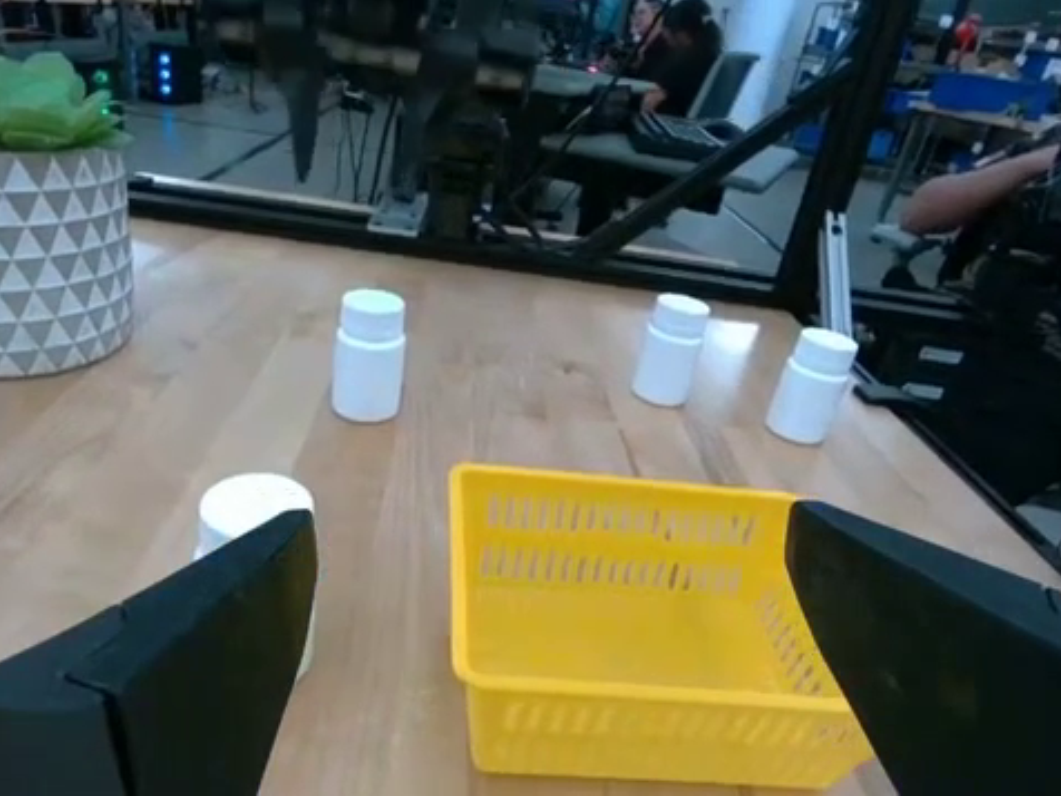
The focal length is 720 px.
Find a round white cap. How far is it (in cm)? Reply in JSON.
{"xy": [373, 308], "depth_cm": 39.5}
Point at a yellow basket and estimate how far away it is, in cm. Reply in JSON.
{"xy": [591, 692], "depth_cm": 20.8}
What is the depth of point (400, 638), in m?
0.279
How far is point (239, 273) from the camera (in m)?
0.597
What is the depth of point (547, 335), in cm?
57.9
